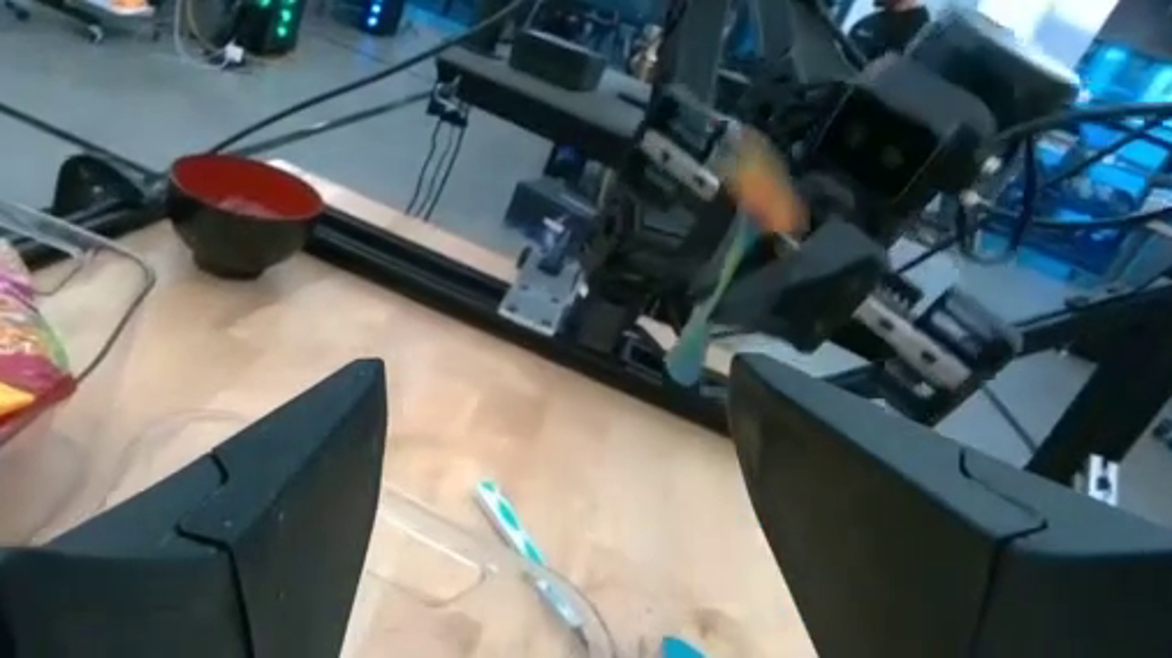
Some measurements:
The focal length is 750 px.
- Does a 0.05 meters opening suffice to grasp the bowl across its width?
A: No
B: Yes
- A
